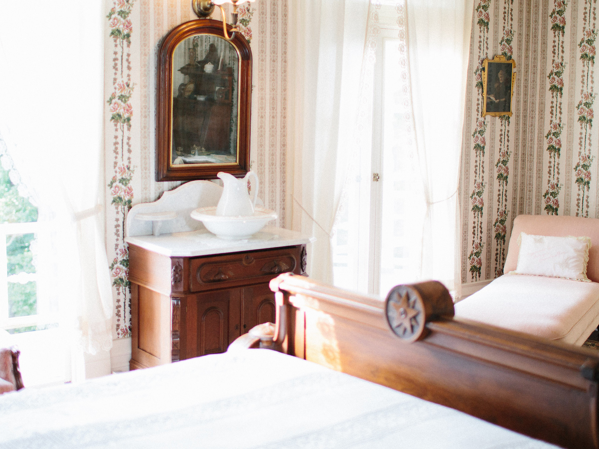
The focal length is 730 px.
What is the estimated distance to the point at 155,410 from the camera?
1959 millimetres

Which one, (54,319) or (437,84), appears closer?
(54,319)

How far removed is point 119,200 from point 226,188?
0.55m

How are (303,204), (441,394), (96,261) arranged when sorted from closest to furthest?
(441,394)
(96,261)
(303,204)

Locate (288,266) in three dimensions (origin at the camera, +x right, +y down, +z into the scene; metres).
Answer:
(-0.05, 0.21, 3.68)

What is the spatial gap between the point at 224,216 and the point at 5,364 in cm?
122

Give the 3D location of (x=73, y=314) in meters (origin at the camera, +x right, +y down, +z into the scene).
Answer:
(-1.07, 0.43, 3.45)

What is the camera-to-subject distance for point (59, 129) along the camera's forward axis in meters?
3.31

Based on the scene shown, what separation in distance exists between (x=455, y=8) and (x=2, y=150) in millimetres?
2954

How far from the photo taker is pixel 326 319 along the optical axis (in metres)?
2.48

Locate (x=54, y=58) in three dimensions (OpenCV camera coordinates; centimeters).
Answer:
(-111, -75, 328)

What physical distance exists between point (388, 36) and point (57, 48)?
2.10 metres

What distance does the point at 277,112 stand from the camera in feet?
13.6

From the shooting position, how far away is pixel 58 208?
336cm

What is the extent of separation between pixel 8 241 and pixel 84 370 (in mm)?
764

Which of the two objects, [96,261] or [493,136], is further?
[493,136]

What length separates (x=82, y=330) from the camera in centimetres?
348

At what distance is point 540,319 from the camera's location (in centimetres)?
377

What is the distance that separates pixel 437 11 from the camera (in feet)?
15.1

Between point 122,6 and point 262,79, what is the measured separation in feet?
2.86

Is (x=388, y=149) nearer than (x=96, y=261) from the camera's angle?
No

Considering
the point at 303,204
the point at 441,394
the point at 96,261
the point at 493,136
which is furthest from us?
the point at 493,136

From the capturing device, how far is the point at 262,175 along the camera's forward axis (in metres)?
4.12
